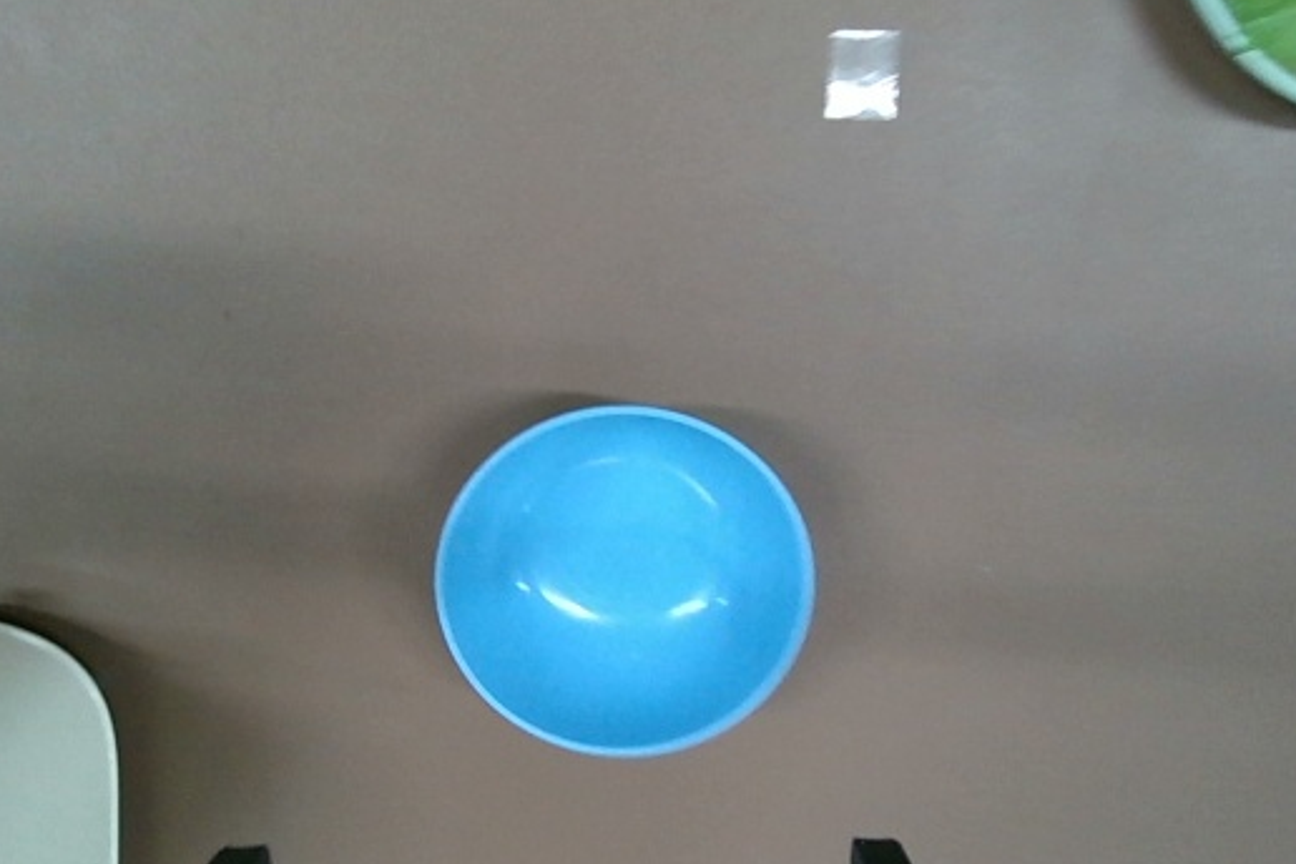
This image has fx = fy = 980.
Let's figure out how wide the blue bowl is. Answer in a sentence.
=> For the blue bowl, the width is 5.6 inches.
